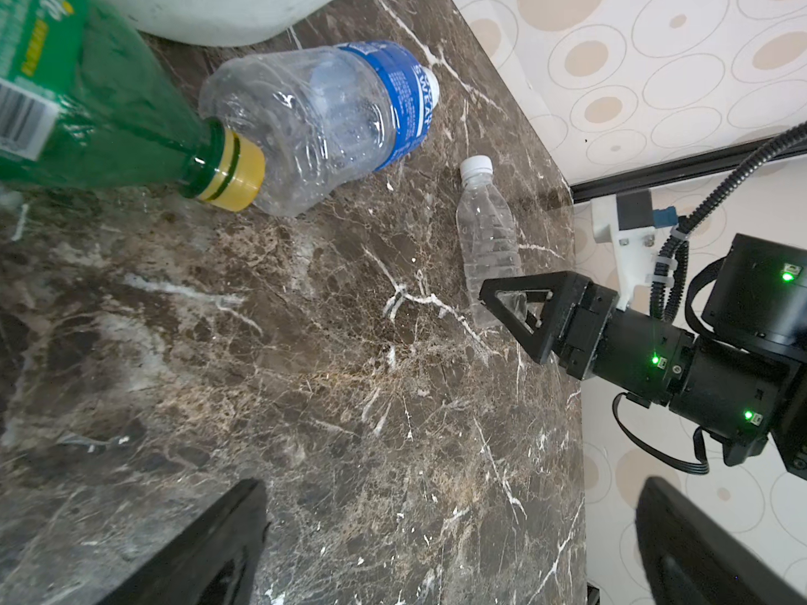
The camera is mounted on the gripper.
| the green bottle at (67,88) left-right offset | 0.10 meters to the left |
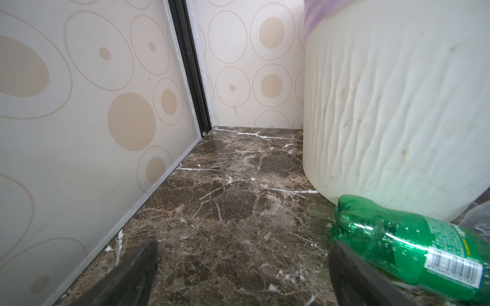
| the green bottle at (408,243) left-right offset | 0.14 meters to the right |
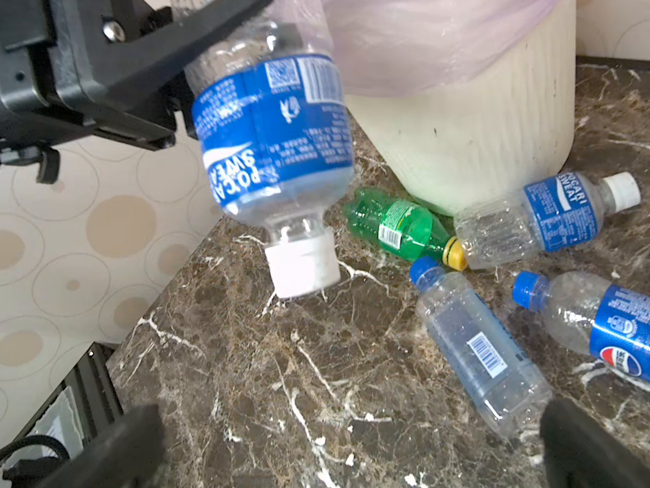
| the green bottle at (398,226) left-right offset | 0.05 meters to the right |
